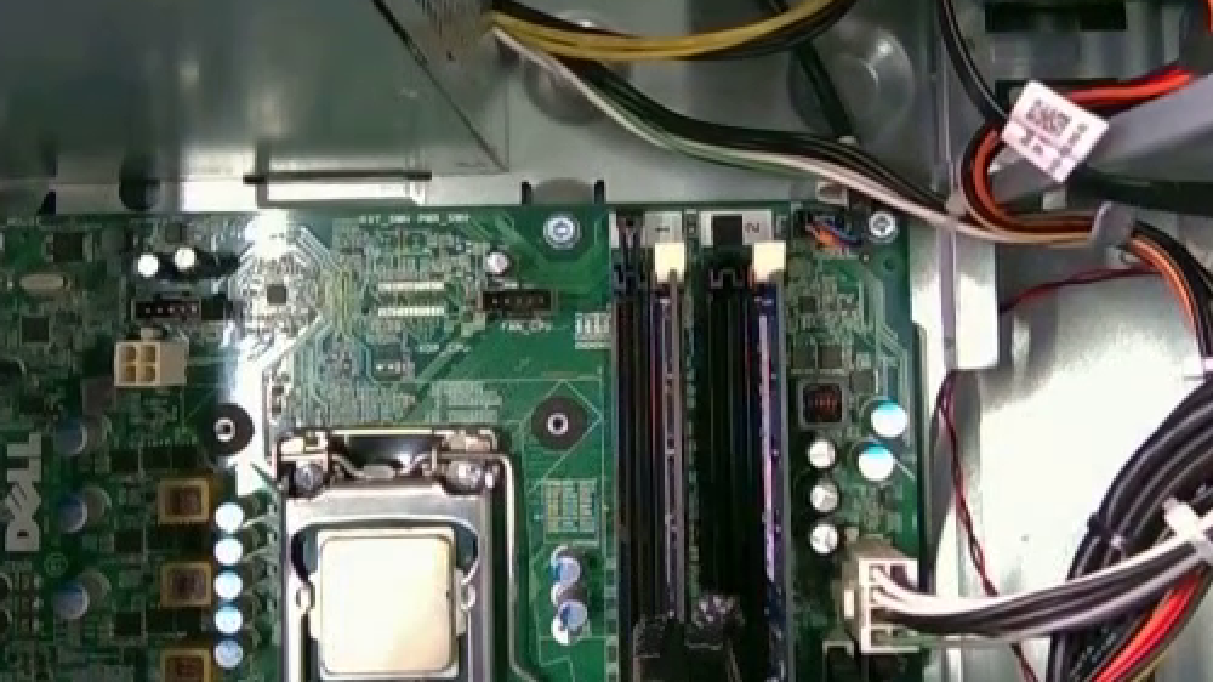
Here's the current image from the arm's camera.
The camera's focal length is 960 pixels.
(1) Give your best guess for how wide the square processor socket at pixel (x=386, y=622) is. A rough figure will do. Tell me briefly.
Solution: Maybe 3 cm.
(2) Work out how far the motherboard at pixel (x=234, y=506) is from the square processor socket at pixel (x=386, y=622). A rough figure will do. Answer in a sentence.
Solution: I get 4 cm.
